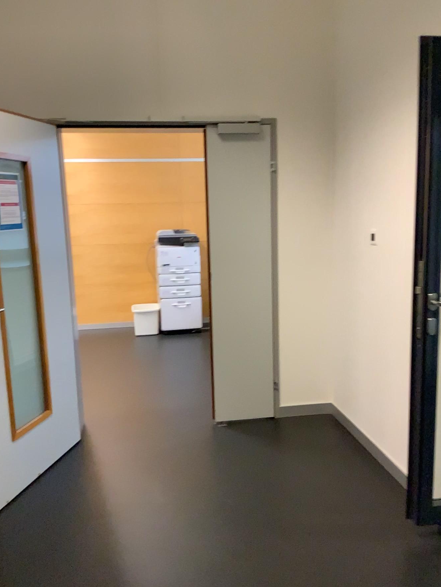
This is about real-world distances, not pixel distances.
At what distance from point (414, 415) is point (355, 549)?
0.62 m

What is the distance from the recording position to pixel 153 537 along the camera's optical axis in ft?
7.79

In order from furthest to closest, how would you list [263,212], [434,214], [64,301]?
[263,212], [64,301], [434,214]

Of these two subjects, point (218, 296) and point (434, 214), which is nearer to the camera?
point (434, 214)

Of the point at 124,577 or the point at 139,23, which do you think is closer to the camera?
the point at 124,577

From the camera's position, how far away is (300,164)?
3.48 metres

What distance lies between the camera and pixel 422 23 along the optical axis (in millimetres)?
2352

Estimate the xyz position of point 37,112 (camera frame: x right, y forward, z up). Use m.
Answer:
(-1.12, 3.22, 1.10)

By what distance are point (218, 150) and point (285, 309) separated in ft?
3.78

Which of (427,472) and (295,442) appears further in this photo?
(295,442)

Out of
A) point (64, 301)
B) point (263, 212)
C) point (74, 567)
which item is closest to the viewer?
point (74, 567)

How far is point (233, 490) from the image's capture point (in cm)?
276

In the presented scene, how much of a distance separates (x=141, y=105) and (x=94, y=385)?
232cm

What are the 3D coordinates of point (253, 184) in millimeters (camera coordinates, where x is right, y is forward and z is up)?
(216, 3448, 711)

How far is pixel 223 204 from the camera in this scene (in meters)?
3.43

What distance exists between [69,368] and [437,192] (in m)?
2.29

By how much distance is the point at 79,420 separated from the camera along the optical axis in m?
3.47

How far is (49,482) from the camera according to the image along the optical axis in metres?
2.89

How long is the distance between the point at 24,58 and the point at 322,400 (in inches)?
117

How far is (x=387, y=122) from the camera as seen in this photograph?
274 cm

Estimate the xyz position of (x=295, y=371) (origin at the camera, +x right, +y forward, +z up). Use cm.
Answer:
(53, 373, -55)

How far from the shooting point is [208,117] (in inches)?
131

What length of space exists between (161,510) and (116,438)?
93cm
